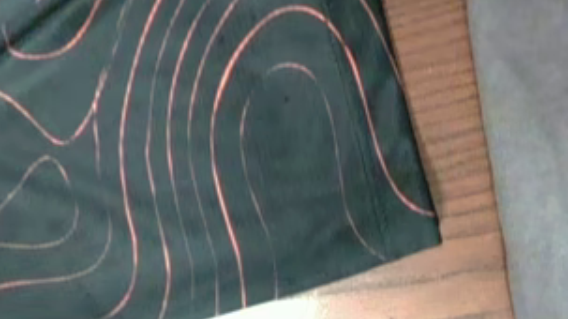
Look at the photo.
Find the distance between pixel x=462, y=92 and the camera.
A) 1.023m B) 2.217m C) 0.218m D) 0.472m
C)
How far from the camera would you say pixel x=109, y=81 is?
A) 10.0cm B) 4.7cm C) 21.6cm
C)
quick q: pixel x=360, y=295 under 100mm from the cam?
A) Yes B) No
B)
